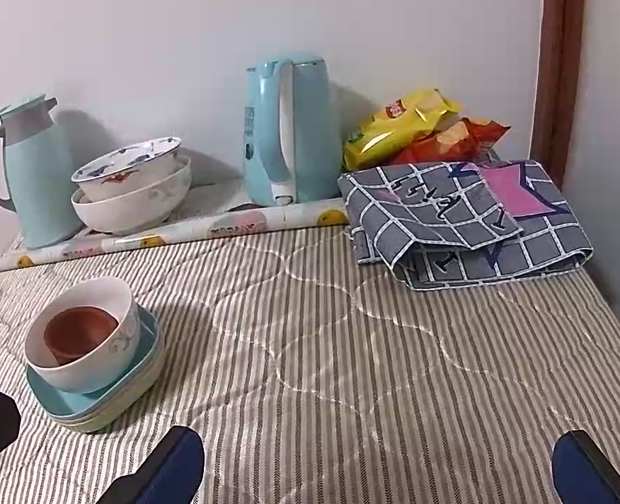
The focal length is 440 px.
Point to a blue thermos jug, then give the depth in inches. Answer: 30,175, 23 in
Point to a folded checked cloth. Answer: 461,223
what depth is the spot at 484,248 at
Roughly is fine. Tell me briefly. Answer: About 18 in.
Next: the white bowl at 101,361 or the spot at 54,171, which is closer to the camera? Answer in a sentence. Answer: The white bowl at 101,361 is closer to the camera.
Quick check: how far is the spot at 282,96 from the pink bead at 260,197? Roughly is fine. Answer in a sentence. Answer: I don't see a pink bead.
distance camera the spot at 333,118
Roughly is fine. Tell me briefly. Answer: Roughly 23 in.
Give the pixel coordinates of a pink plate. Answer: No pink plate in view, so I can't say.
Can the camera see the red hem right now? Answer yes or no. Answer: no
